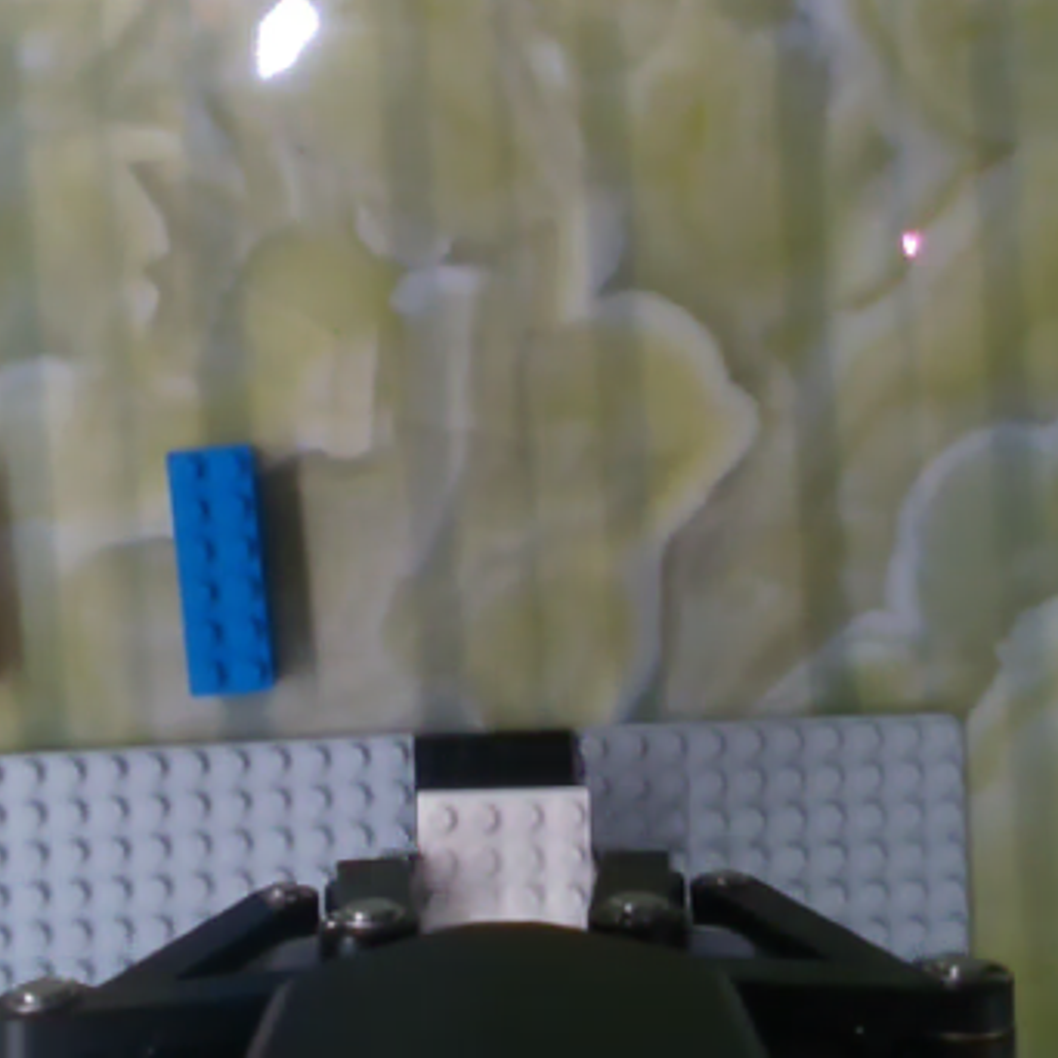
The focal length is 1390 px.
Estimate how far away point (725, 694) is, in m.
0.287
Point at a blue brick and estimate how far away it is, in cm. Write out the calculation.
Pixel: (215, 471)
Opposite edges: (210, 451), (234, 694)
Span in pixels = √((234 − 210)² + (694 − 451)²) = 244 px
Actual span ≈ 4.8 cm
Distance from the camera = focal length × actual span / span in pixels = 1390 × 4.8 / 244 = 27.3 cm
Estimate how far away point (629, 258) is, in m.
0.284
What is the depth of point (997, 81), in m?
0.287
